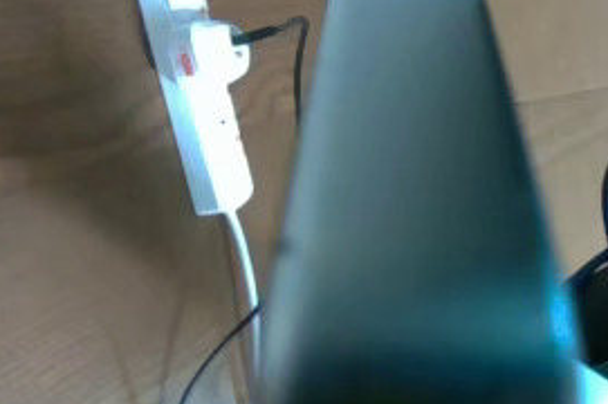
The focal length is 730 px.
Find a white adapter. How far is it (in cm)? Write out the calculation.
Pixel: (203, 61)
Edge pixels: (164, 93), (248, 69)
Size in pixels = √((248 - 164)² + (93 - 69)²) = 87 px
Physical size ≈ 6.8 cm
Distance from the camera = focal length · physical size / size in pixels = 730 · 6.8 / 87 = 57.1 cm
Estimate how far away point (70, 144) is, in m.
0.475
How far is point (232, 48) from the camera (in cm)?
56.3
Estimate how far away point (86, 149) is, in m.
0.487
